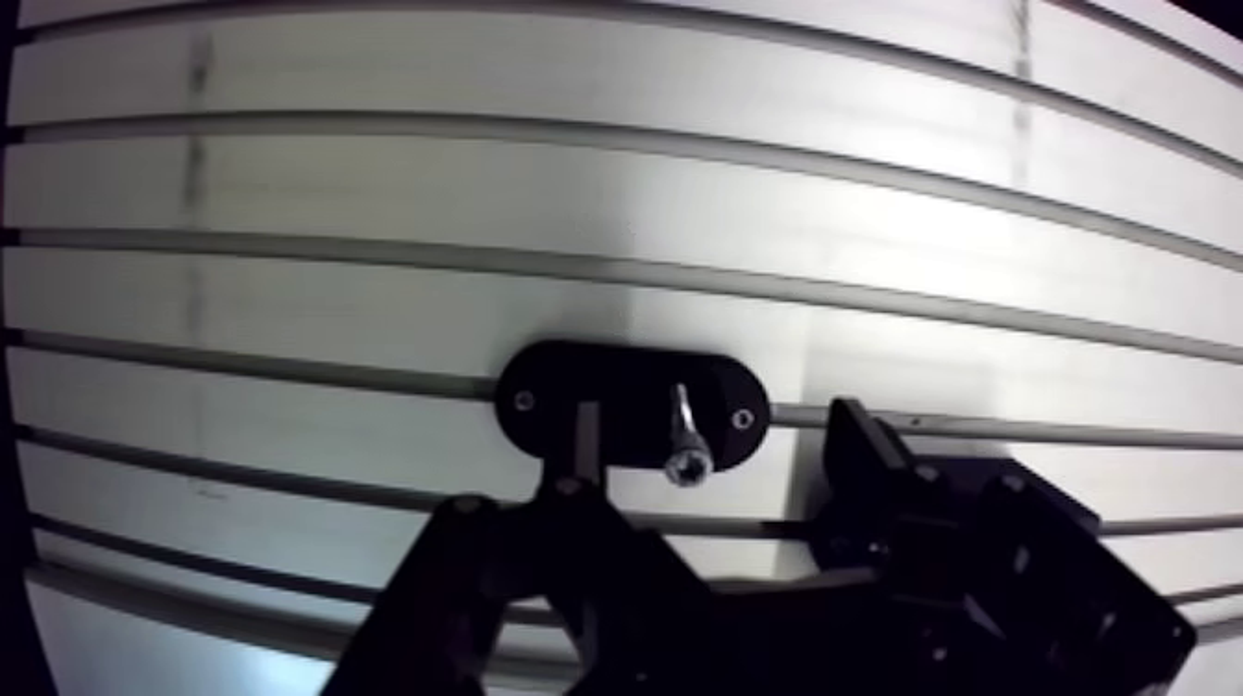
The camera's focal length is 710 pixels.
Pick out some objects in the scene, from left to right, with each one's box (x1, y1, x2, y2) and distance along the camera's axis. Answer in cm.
- black oval plate: [494, 341, 771, 472]; 25.9 cm
- silver metal bolt: [664, 383, 714, 487]; 22.6 cm

